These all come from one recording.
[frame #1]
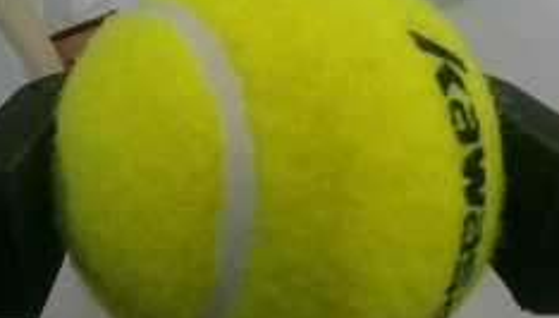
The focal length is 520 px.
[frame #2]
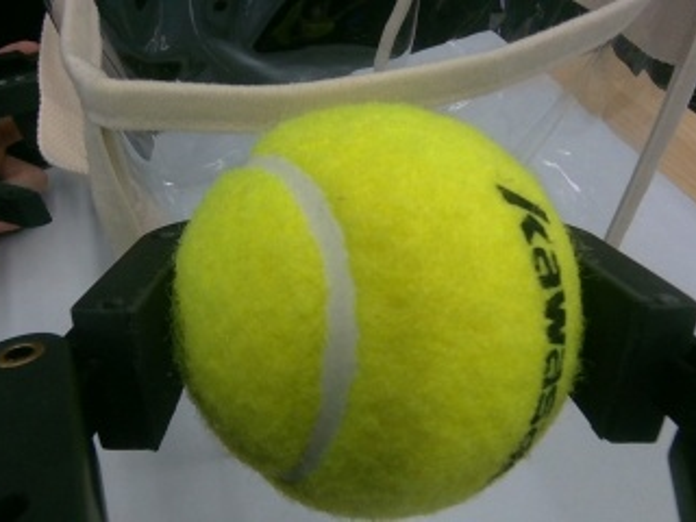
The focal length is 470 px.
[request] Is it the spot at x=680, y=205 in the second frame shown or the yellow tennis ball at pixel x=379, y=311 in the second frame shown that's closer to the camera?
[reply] The yellow tennis ball at pixel x=379, y=311 in the second frame shown is closer to the camera.
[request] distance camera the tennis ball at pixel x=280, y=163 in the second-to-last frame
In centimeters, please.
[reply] 5.0 centimeters, roughly.
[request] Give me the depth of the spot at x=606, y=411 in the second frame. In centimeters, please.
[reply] It's 7.5 centimeters away.
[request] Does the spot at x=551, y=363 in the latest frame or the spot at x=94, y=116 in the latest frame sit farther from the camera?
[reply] The spot at x=94, y=116 in the latest frame lies farther out.
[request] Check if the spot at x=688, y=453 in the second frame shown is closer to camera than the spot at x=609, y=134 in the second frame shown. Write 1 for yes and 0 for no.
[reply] 1
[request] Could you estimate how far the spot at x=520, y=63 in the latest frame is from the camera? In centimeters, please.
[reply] It's about 10.8 centimeters away.
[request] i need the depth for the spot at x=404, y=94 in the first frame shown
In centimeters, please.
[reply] It's roughly 5.2 centimeters from the lens.
